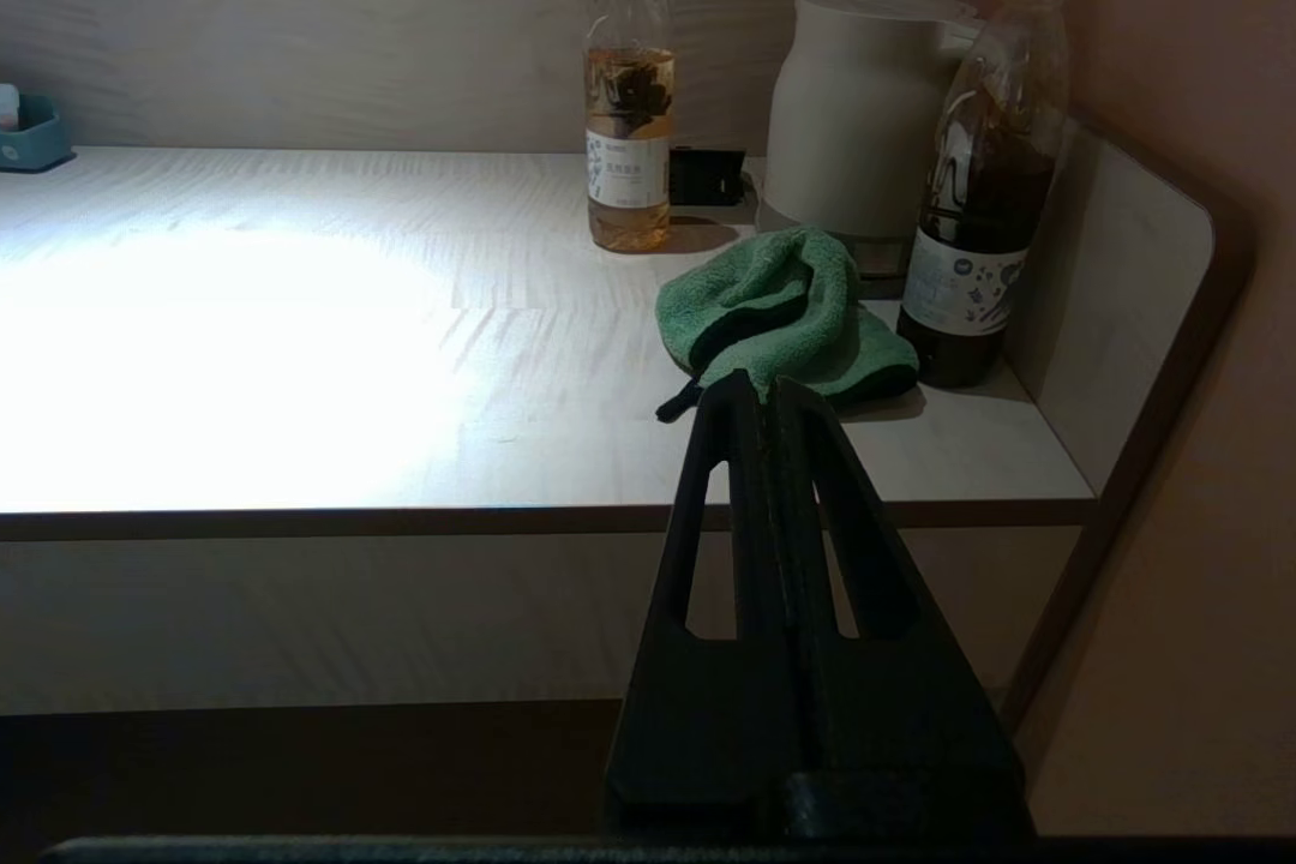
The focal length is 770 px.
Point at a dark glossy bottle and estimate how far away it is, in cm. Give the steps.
Pixel: (979, 203)
Endpoints: (931, 176), (1044, 208)
Apparent size = √((1044 - 931)² + (208 - 176)²) = 117 px
True size ≈ 6.1 cm
Distance from the camera = focal length × true size / apparent size = 770 × 6.1 / 117 = 40.1 cm
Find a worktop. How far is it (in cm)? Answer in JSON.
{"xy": [297, 360], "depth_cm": 47.5}
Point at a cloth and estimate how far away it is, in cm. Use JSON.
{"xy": [784, 315], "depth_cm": 47.6}
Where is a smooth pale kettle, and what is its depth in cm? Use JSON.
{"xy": [853, 113], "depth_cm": 49.2}
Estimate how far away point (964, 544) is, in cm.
42.3
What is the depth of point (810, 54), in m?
0.504
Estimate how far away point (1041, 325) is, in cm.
45.4
